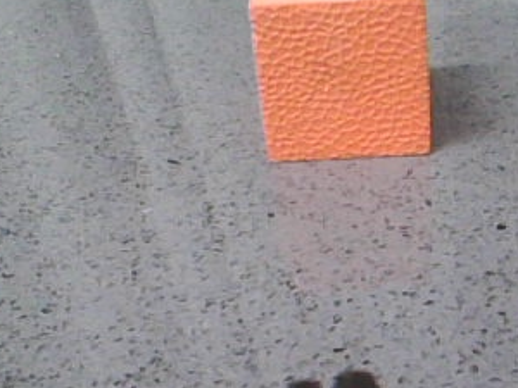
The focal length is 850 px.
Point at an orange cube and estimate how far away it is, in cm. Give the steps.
Pixel: (339, 12)
Edges: (256, 57), (427, 47)
Apparent size = √((427 − 256)² + (57 − 47)²) = 171 px
Real size ≈ 5.8 cm
Depth = focal length × real size / apparent size = 850 × 5.8 / 171 = 28.8 cm
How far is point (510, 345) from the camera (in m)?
0.219
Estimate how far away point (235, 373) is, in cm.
21.8
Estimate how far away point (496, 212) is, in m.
0.273
